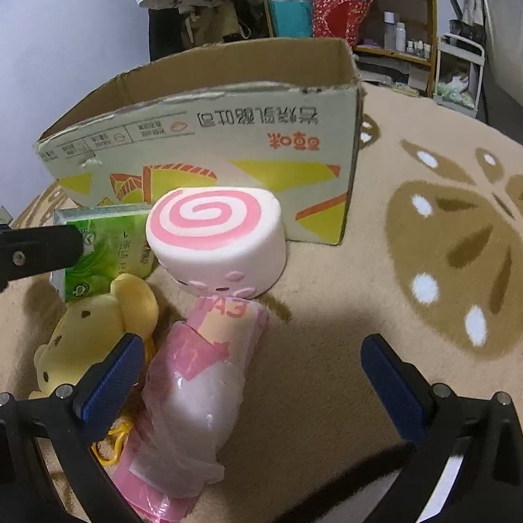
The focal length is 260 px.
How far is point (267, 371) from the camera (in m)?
0.134
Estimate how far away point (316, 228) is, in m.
0.163
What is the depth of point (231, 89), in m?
0.094
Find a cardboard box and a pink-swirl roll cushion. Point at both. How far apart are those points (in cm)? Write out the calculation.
Cardboard box: pixel (236, 150), depth ≈ 12.4 cm
Pink-swirl roll cushion: pixel (216, 239), depth ≈ 12.6 cm
Offset across the image ≈ 4.7 cm
Depth offset = 12.6 - 12.4 = 0.2 cm
Total distance = √(offset across the image² + depth offset²) = √(4.7² + 0.2²) = 4.7 cm
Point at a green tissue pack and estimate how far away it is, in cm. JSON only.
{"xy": [112, 247], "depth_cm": 13.9}
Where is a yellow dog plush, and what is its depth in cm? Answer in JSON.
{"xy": [99, 331], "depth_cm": 12.0}
